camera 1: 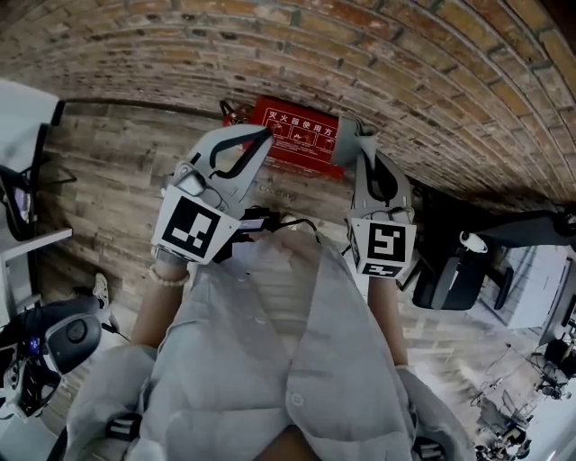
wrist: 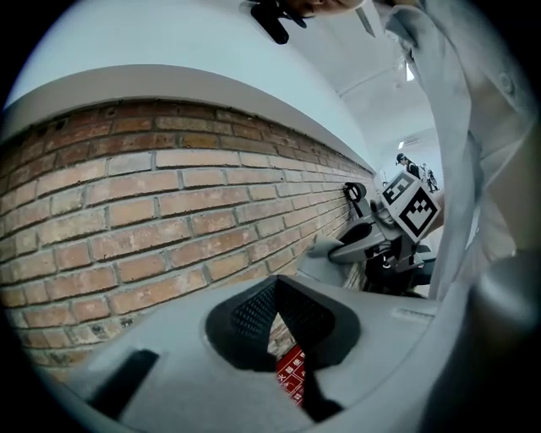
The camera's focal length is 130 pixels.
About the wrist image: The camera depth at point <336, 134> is 65.5cm.
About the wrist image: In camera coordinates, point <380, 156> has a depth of 279.0cm.
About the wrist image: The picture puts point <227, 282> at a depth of 29.8cm.
